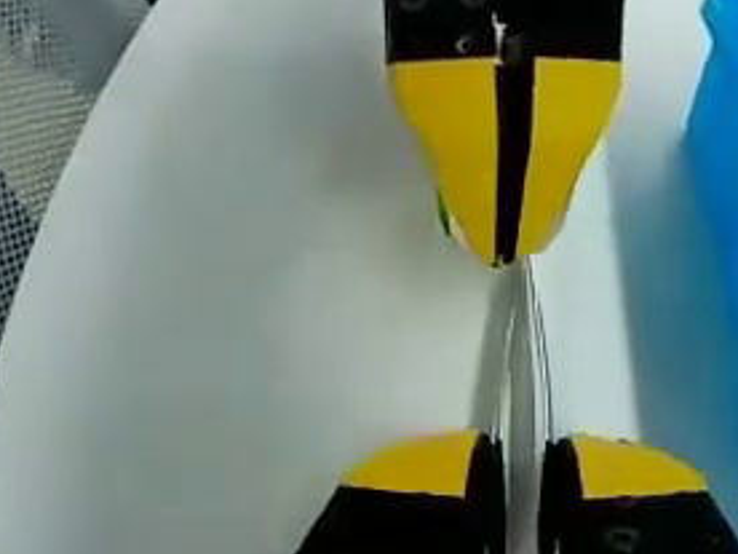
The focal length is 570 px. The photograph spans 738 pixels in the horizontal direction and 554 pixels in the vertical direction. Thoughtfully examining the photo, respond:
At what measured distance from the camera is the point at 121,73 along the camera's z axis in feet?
0.712

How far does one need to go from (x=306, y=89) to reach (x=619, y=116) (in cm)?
10.8

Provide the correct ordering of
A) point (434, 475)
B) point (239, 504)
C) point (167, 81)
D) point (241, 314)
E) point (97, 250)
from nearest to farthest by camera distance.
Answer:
point (434, 475)
point (239, 504)
point (241, 314)
point (97, 250)
point (167, 81)

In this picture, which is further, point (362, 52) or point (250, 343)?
point (362, 52)

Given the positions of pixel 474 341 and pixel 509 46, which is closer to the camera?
pixel 509 46

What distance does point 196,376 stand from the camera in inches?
5.89

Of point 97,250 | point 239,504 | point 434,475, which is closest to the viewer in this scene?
point 434,475

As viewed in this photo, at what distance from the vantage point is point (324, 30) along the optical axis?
205 mm

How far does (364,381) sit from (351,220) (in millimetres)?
47

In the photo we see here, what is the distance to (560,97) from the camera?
0.104m

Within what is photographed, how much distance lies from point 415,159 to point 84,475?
13.9cm

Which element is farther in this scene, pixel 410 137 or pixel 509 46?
pixel 410 137

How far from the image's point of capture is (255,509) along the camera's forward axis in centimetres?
13.1

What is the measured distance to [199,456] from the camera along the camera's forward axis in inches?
5.50

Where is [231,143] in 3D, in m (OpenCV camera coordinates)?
(-0.048, -0.043, 0.186)

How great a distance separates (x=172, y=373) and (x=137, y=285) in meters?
0.032

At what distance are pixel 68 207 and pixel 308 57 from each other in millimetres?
107

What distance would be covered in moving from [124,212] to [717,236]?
18.6 centimetres

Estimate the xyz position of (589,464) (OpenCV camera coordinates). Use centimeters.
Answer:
(3.8, 3.5, 9.3)

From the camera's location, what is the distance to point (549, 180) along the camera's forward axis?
0.368 feet

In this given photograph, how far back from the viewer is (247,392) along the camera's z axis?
0.477ft

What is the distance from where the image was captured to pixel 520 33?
10.6cm

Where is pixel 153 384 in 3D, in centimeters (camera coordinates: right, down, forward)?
(-6.2, 3.1, 15.1)
